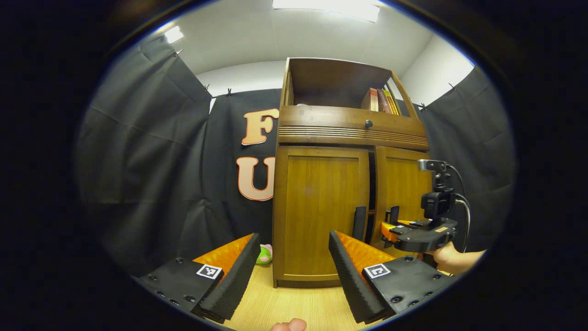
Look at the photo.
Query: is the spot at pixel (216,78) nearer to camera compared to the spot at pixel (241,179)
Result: Nope.
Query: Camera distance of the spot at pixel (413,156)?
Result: 40.2 cm.
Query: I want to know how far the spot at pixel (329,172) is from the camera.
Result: 41.9 cm.
